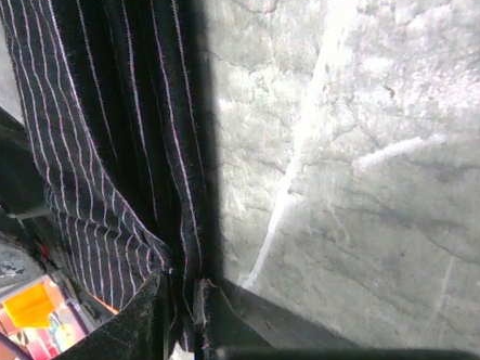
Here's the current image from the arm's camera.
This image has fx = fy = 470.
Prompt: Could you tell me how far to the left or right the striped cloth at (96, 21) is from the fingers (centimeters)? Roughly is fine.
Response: 2 centimeters left.

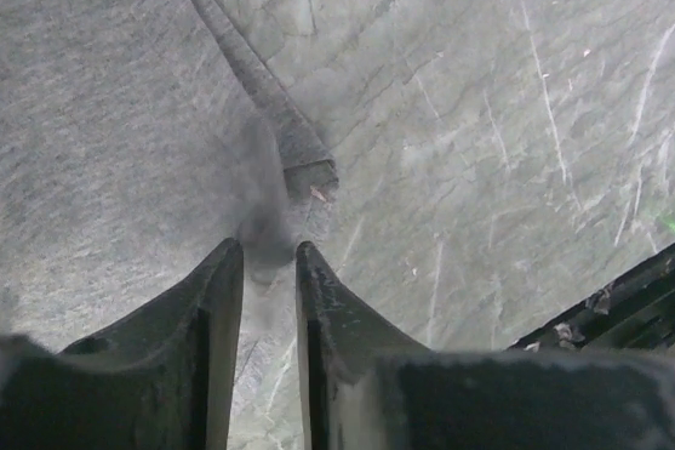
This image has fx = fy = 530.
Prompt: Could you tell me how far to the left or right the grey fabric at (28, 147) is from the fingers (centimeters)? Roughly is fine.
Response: 6 centimeters left.

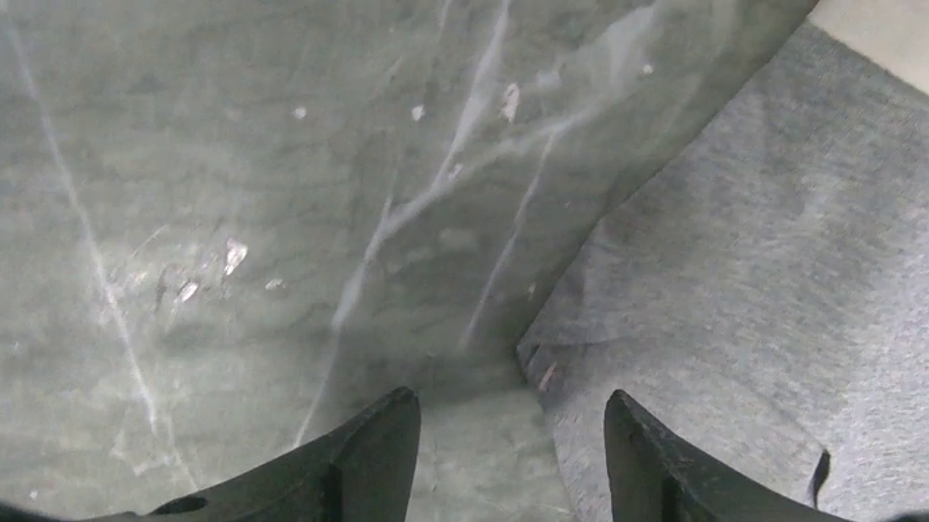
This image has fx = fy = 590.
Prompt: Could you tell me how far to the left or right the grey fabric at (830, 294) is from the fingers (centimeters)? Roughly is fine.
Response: 10 centimeters right.

